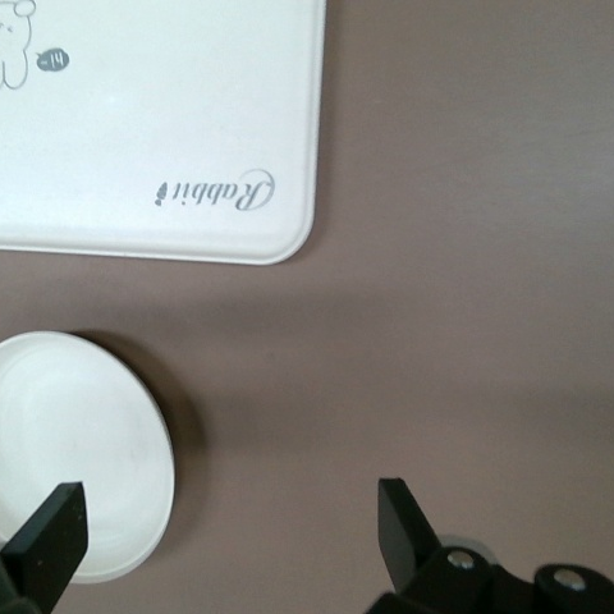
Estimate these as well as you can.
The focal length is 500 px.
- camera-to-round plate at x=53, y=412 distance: 390 mm
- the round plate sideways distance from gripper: Left by 155 mm
